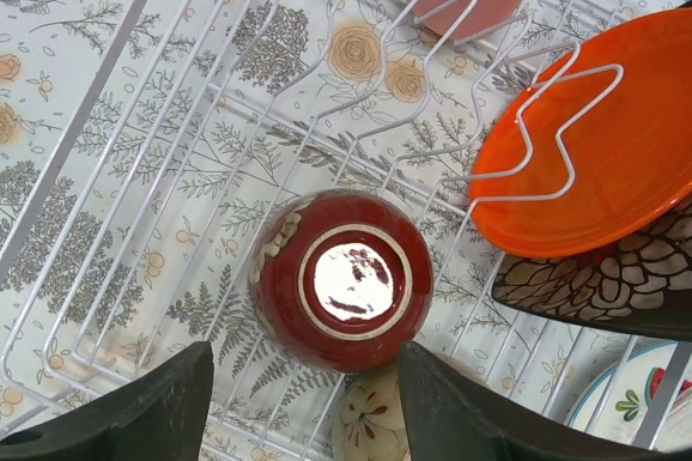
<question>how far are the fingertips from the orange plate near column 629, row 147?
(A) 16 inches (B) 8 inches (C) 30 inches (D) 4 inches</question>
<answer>(B)</answer>
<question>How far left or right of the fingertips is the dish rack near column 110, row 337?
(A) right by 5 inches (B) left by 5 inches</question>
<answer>(B)</answer>
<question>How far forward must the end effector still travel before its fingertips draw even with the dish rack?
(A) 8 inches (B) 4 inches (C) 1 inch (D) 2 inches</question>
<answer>(B)</answer>
